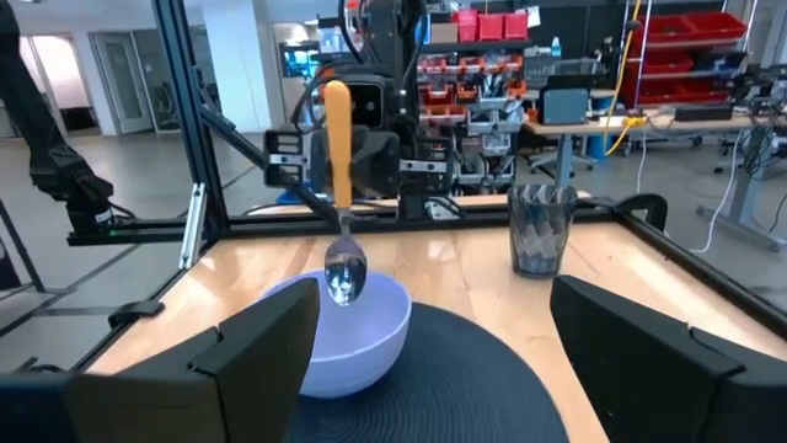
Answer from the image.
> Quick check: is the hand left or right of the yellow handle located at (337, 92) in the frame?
right
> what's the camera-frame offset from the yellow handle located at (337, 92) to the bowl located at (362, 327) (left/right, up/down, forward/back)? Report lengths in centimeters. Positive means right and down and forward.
[+0.5, +19.9, +14.3]
